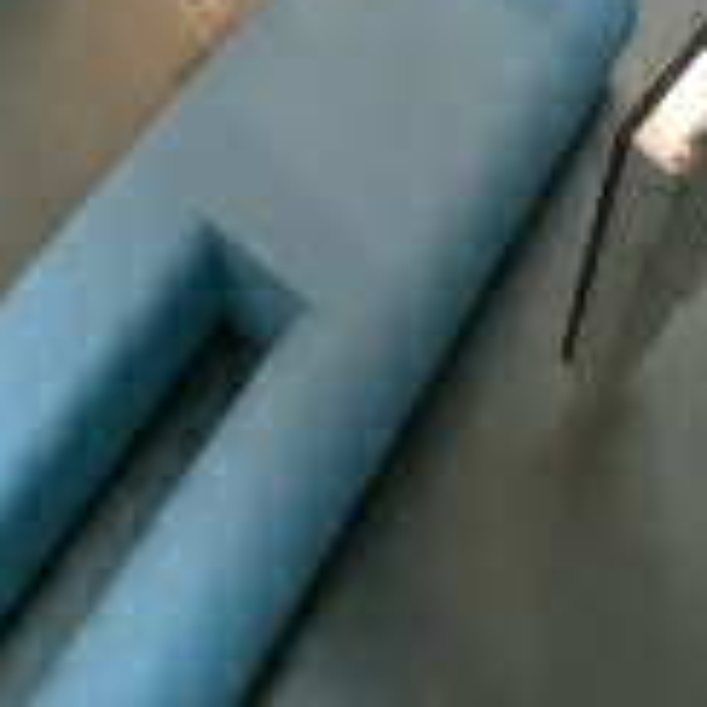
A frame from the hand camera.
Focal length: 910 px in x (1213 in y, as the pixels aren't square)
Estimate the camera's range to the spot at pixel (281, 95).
Around 14.0 centimeters.
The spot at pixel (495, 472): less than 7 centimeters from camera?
No.
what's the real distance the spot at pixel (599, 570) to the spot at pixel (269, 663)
Around 4.8 centimeters, point to point.
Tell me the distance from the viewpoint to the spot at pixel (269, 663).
That's 12.5 centimeters.
